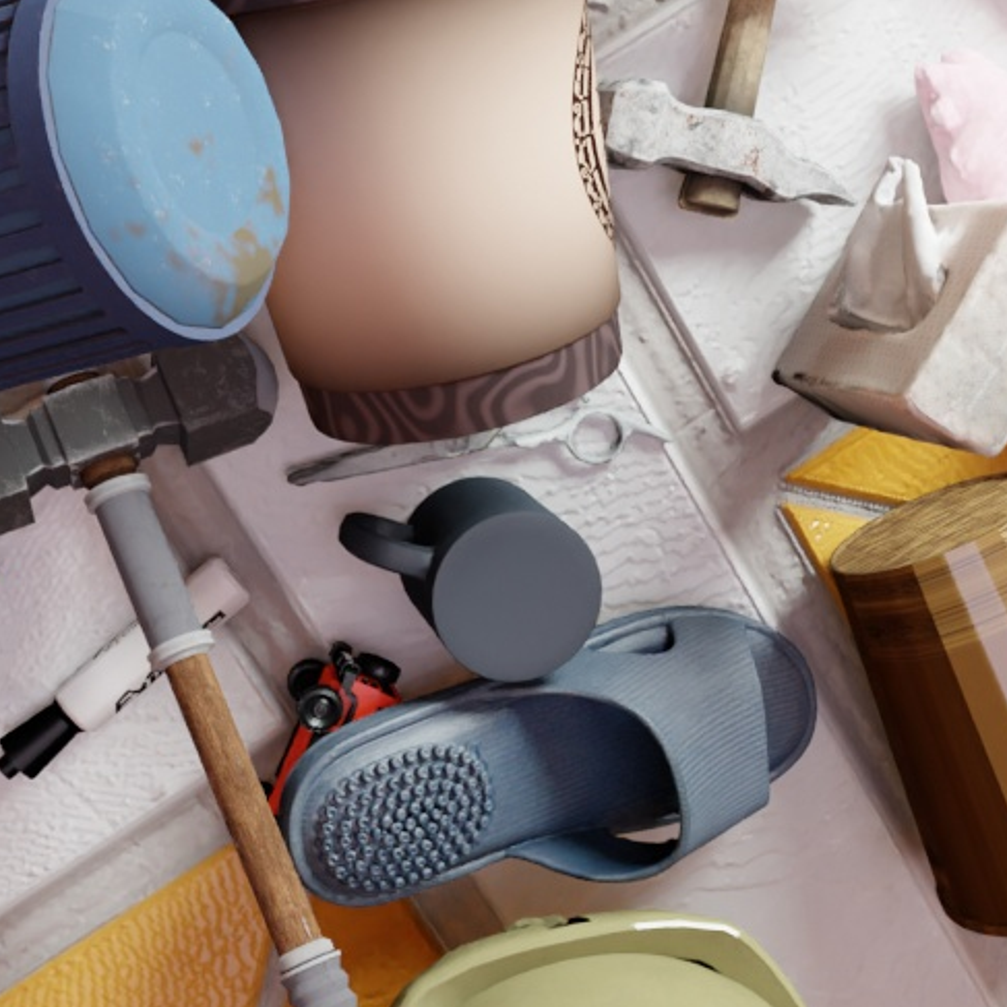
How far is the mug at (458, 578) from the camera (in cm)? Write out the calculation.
Edge pixels: (368, 513), (534, 681)
True size ~ 9.9 cm
Size in pixels = sqrt((534 - 368)**2 + (681 - 513)**2) = 236 px
Focal length ~ 1900 px
Distance from the camera = focal length * true size / size in pixels = 1900 * 9.9 / 236 = 79.7 cm
